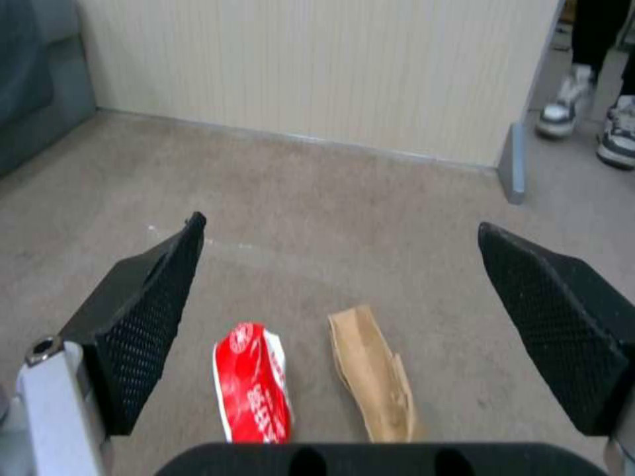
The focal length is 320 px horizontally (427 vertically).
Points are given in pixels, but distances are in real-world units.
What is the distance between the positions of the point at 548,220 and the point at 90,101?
1286 mm

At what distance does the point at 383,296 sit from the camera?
581 millimetres

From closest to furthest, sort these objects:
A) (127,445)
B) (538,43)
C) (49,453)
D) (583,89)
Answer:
1. (49,453)
2. (127,445)
3. (538,43)
4. (583,89)

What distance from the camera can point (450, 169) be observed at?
3.035 feet

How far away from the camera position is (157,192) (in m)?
0.74

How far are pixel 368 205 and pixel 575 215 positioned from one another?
526 millimetres

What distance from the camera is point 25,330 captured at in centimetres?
48.3

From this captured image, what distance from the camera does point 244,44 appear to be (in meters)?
0.87

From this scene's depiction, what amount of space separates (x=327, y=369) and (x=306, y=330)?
0.06m

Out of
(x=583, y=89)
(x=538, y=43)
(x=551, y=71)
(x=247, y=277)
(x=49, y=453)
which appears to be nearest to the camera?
(x=49, y=453)

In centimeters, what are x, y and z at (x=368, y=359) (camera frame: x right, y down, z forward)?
(6.7, 12.2, 44.0)

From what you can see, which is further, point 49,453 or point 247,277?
point 247,277

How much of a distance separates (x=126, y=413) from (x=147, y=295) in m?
0.02

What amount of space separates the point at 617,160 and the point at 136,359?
138.8 centimetres

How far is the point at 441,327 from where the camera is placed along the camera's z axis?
54.1cm

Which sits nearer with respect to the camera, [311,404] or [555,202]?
[311,404]

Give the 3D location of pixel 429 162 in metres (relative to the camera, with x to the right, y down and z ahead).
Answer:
(0.321, -0.166, 0.940)

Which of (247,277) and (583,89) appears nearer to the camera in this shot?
(247,277)

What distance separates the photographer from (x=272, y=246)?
64.8cm

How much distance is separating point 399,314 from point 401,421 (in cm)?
19.1

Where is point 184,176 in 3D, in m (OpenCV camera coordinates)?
(-0.328, -0.115, 0.795)

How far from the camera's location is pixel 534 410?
1.492 feet

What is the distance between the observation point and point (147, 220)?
0.67 m
